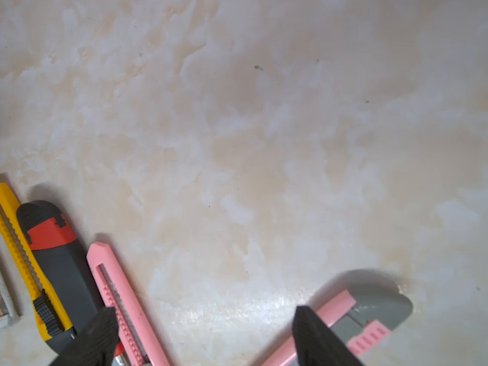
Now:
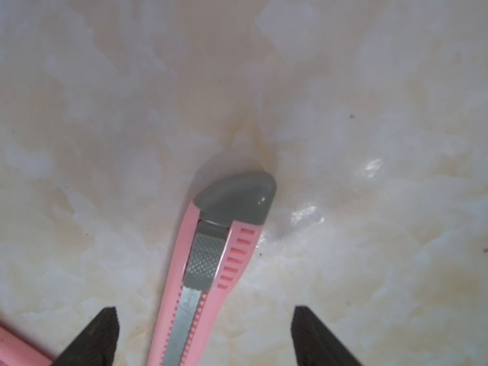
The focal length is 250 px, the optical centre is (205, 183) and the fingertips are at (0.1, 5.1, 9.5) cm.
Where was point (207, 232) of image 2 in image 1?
[353, 318]
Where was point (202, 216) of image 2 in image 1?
[355, 306]
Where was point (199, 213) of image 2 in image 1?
[354, 303]
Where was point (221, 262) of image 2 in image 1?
[351, 342]
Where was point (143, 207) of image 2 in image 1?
[298, 275]
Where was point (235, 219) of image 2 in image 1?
[377, 319]
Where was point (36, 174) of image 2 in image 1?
[236, 219]
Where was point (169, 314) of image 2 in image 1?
[282, 358]
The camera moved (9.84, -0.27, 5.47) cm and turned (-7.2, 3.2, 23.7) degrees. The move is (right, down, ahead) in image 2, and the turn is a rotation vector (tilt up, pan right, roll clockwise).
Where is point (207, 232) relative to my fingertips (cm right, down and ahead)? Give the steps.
Same point in image 1: (353, 318)
Lens distortion: small
Without the rotation = (353, 318) rotated by (7.2, -3.2, -23.7) degrees = (362, 216)
Shift in x = 362 - 207 = 155 px
Pixels from centre = 362 - 205 = 157 px
Depth = (focal length * move right - pixels from centre * move ahead) / shift = (250 * 9.84 - 157 * 5.47) / 155 = (2460 - 858.79) / 155 = 1601.21 / 155 = 10.3 cm
Right of the camera = (x - centre x) * depth / focal length = (207 - 205) * 10.3 / 250 = 0.1 cm
Down from the camera = (y - centre y) * depth / focal length = (232 - 183) * 10.3 / 250 = 2.0 cm
From the fingertips = (right, down, depth) - fingertips = (0.1, 2.0, 10.3) - (0.1, 5.1, 9.5) = (0.0, -3.1, 0.8) cm
Between the fingers? no
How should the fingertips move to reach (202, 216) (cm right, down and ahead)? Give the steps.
Same point in image 1: (355, 306)
Lens distortion: small
Without the rotation = (355, 306) rotated by (7.2, -3.2, -23.7) degrees = (360, 205)
Shift in x = 360 - 202 = 158 px
Pixels from centre = 360 - 205 = 155 px
Depth = (focal length * move right - pixels from centre * move ahead) / shift = (250 * 9.84 - 155 * 5.47) / 158 = (2460 - 847.85) / 158 = 1612.15 / 158 = 10.2 cm
Right of the camera = (x - centre x) * depth / focal length = (202 - 205) * 10.2 / 250 = -0.1 cm
Down from the camera = (y - centre y) * depth / focal length = (216 - 183) * 10.2 / 250 = 1.3 cm
From the fingertips = (right, down, depth) - fingertips = (-0.1, 1.3, 10.2) - (0.1, 5.1, 9.5) = (-0.2, -3.8, 0.7) cm
Between the fingers? no
